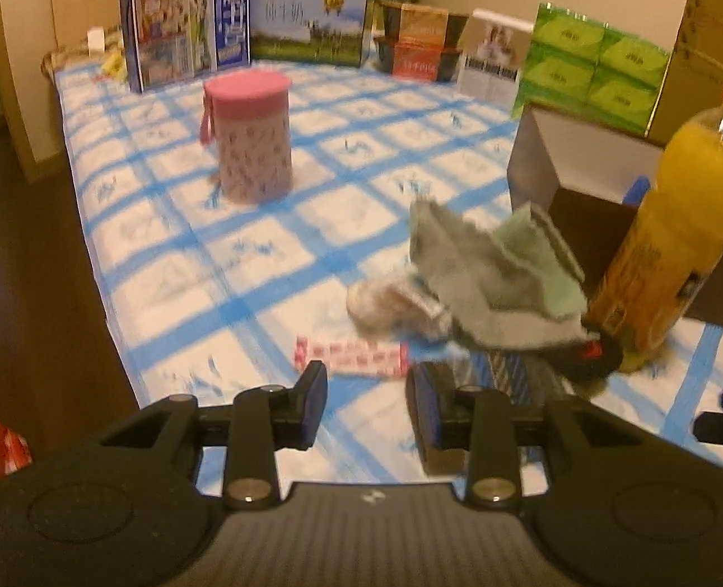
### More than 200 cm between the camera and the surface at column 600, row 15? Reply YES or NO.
NO

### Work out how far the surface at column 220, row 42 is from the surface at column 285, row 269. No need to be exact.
Approximately 69 cm

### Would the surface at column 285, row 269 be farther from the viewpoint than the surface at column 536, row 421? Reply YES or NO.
YES

